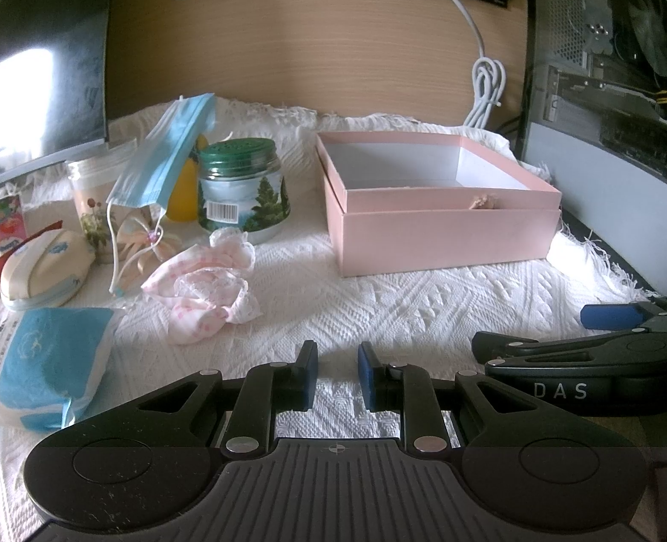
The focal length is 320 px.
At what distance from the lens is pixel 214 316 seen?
0.553 ft

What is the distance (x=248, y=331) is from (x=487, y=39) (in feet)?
1.616

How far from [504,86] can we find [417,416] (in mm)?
443

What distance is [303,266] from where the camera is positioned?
241mm

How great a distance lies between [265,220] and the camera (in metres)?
0.253

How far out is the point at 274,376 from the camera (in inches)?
3.76

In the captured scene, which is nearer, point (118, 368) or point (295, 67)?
point (118, 368)

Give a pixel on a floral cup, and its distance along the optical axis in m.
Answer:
(90,198), 0.211 m

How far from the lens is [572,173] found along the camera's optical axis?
0.263 metres

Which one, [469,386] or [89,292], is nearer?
[469,386]

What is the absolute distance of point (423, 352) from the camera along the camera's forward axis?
0.170 m

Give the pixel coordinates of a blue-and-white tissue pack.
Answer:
(50, 369)

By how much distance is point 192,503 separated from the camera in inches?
1.59

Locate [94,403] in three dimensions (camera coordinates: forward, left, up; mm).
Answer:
(127, 131, -72)

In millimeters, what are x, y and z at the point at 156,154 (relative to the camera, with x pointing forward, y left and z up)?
(236, 155, 103)

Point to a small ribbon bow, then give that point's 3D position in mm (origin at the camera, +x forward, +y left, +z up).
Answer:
[143, 240], at (235, 160, 26)

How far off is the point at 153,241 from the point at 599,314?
1.143 feet

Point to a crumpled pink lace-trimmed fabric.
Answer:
(206, 287)

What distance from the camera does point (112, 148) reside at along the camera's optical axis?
0.206m

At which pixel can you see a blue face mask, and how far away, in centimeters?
(173, 147), 23.9 centimeters

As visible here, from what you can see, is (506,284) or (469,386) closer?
(469,386)

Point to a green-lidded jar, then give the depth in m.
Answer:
[241, 190], 0.233 m

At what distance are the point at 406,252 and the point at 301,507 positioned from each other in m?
0.197
